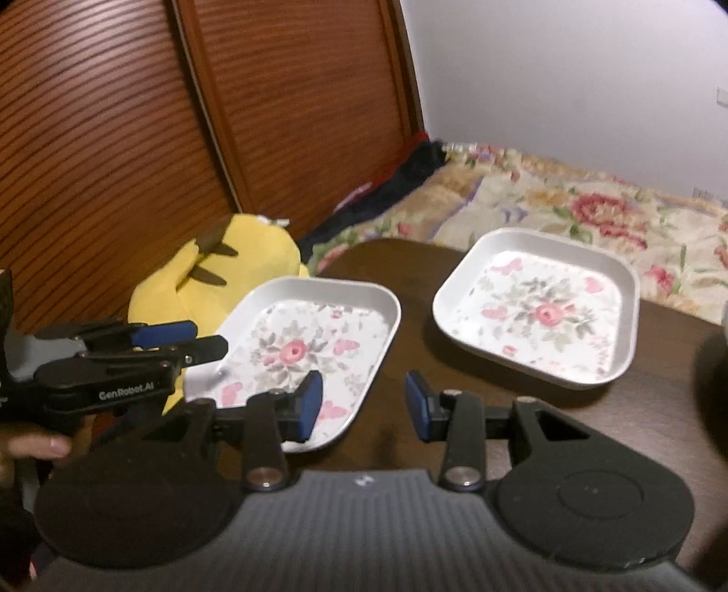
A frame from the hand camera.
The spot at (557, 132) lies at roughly 135.6cm from the camera.
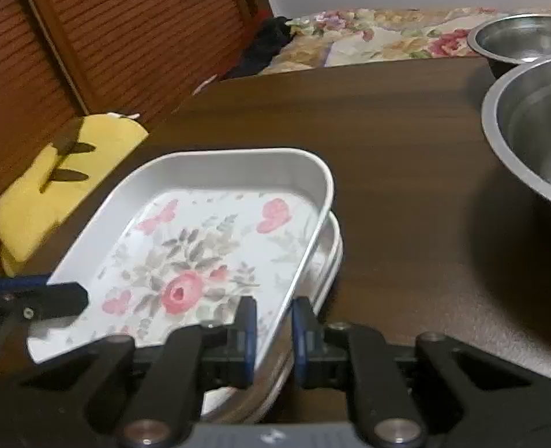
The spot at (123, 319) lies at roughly 18.8cm from the camera.
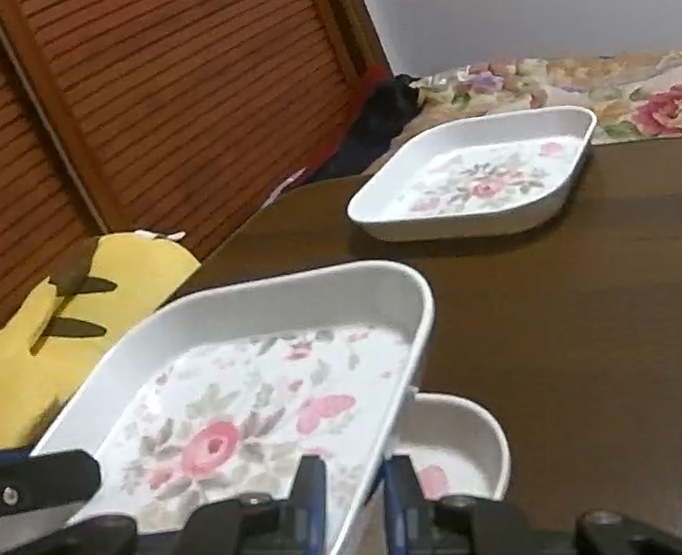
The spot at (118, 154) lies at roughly 93.6cm from the camera.
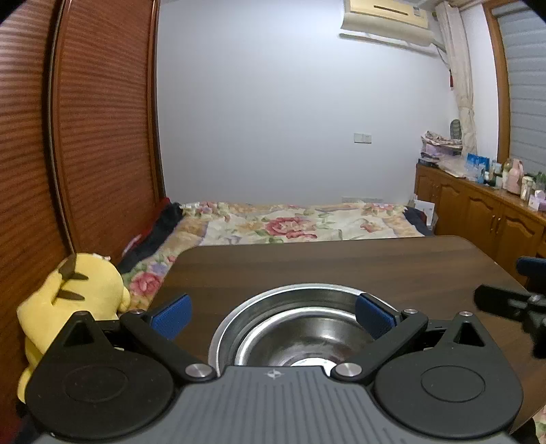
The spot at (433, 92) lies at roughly 178.7cm from the camera.
